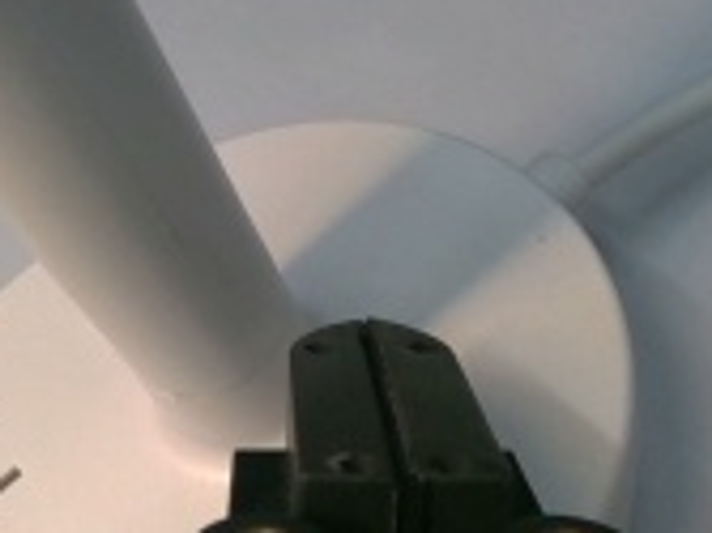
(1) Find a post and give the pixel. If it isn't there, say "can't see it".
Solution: [2, 74]
